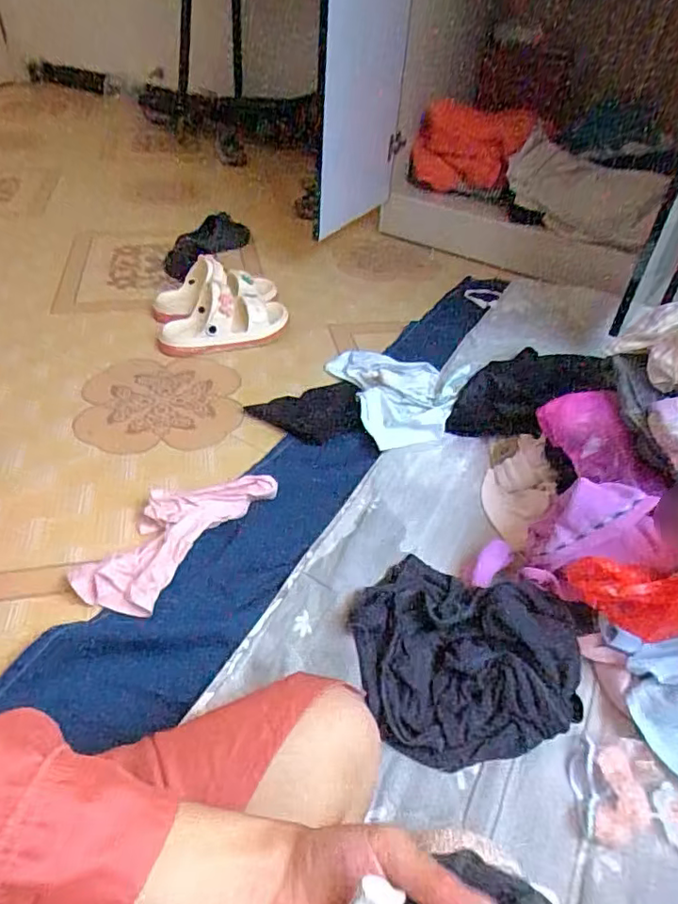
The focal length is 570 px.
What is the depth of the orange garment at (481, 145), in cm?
152.3
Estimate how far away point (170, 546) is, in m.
0.746
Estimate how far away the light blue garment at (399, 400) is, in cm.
103.3
